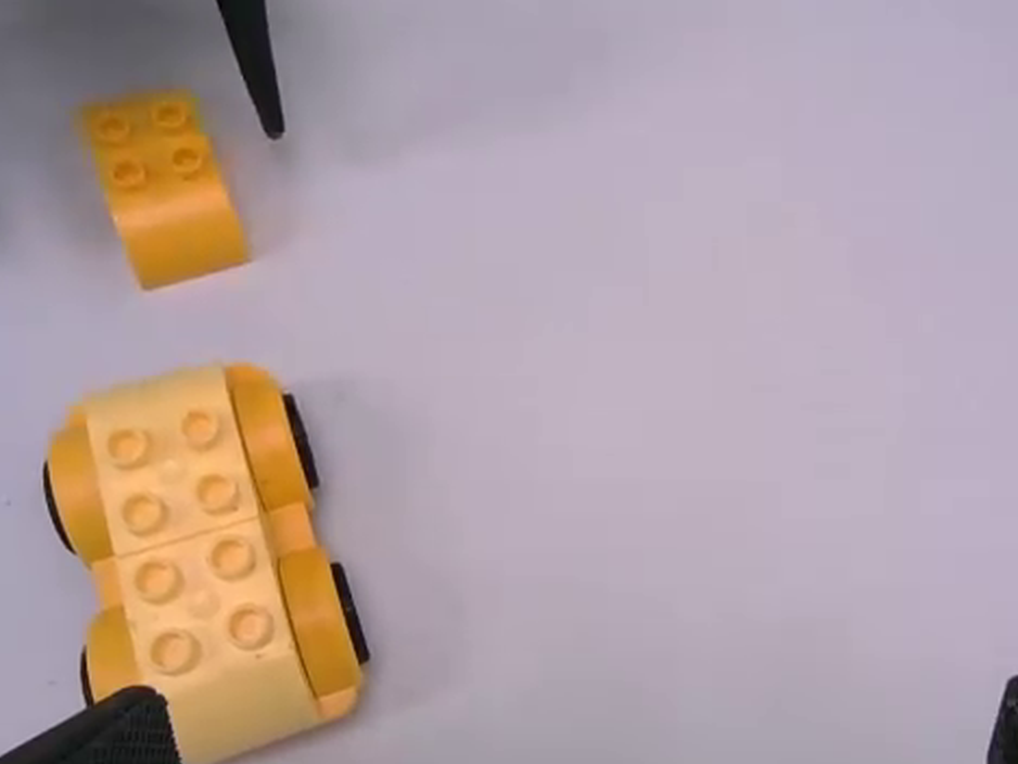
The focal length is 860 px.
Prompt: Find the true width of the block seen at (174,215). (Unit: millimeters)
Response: 31 millimetres.

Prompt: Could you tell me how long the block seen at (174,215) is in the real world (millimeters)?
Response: 53 millimetres.

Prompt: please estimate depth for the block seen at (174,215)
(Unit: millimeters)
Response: 237 millimetres.

